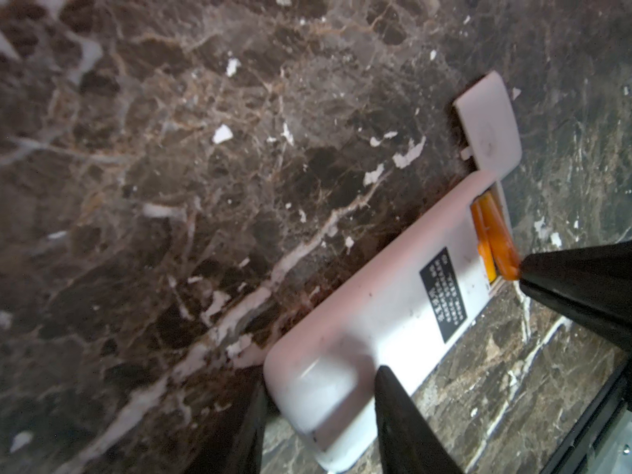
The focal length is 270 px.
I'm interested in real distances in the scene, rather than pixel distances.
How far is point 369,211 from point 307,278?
0.037 meters

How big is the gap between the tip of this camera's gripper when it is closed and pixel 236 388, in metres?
0.028

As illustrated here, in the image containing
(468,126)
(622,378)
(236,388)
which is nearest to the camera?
(236,388)

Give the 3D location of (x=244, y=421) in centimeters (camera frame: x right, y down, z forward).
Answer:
(-1.9, 4.5, 7.1)

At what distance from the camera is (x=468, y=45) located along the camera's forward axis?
0.127 m

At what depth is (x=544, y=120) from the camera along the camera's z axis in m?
0.162

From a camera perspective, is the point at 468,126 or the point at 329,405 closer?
the point at 329,405

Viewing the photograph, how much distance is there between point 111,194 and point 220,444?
6.7cm

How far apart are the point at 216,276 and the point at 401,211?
0.266ft

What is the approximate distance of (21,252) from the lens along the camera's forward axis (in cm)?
6.8

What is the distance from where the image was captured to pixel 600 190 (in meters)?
0.203

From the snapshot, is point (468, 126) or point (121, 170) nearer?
point (121, 170)

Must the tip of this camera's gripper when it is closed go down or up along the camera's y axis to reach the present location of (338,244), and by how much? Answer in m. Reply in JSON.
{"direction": "up", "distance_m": 0.045}

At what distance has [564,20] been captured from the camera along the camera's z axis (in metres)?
0.159

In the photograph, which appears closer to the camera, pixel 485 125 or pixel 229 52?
pixel 229 52

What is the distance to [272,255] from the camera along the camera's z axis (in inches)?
3.78

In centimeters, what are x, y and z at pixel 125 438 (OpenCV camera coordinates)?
(-5.8, 5.7, 8.3)

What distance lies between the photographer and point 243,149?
0.287 ft

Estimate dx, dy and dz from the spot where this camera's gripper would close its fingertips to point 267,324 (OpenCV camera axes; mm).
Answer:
(-18, -18, 2)

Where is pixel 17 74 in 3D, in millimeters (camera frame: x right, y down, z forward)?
(-72, -37, 63)

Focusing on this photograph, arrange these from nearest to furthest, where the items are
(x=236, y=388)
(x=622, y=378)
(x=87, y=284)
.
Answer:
1. (x=87, y=284)
2. (x=236, y=388)
3. (x=622, y=378)

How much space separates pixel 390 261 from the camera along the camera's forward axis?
0.101 meters

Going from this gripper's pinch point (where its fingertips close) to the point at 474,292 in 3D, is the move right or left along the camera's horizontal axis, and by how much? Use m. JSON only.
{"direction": "right", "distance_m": 0.071}

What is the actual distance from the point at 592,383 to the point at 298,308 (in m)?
0.293

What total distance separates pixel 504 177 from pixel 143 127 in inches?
6.82

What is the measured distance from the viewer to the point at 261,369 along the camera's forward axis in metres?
0.099

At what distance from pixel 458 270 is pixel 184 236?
0.106 metres
